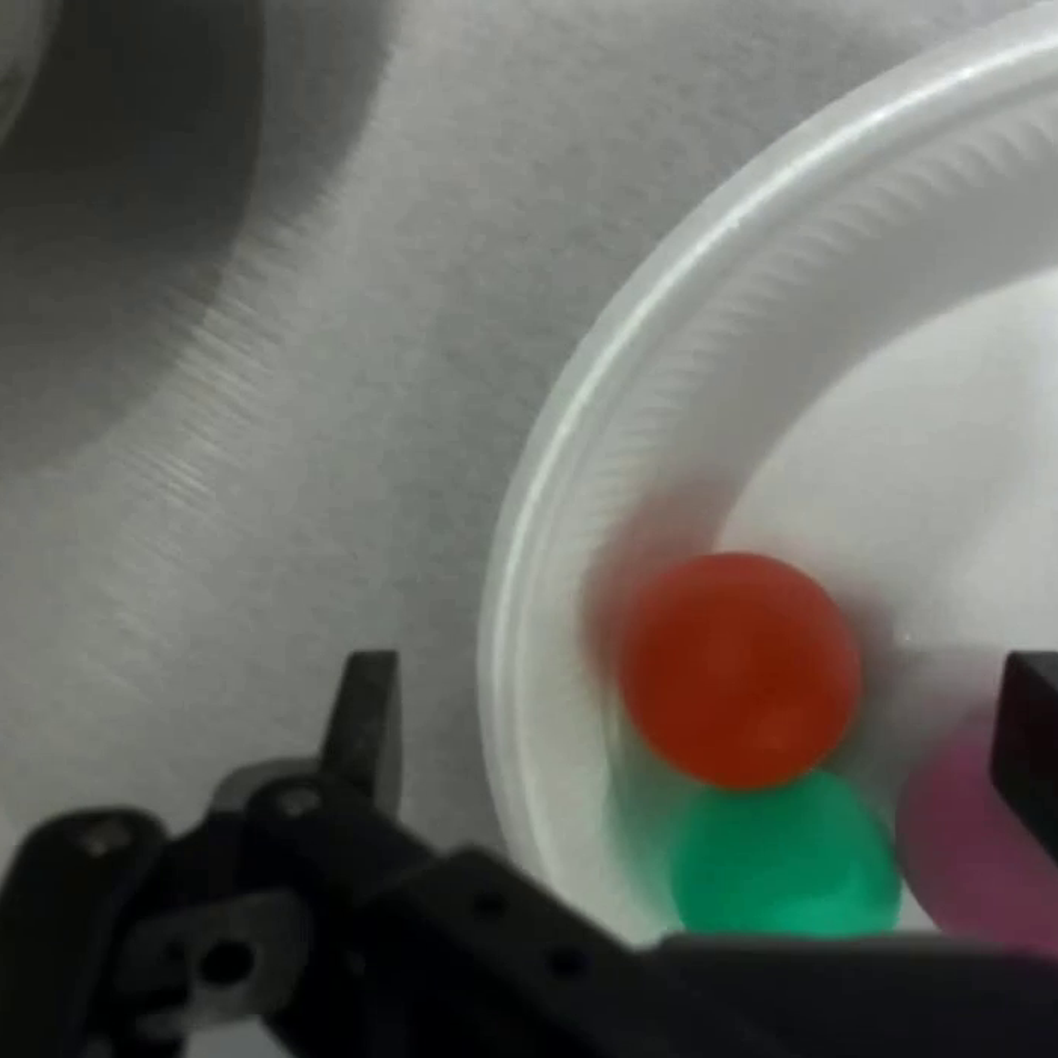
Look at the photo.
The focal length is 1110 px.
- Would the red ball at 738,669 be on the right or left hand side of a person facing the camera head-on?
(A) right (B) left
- (B)
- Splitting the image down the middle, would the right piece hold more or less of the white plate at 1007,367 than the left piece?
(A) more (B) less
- (A)
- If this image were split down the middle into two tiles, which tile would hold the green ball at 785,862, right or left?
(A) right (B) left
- (A)
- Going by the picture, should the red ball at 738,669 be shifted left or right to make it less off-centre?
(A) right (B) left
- (B)
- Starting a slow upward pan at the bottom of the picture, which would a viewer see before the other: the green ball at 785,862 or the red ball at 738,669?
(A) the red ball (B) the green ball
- (B)
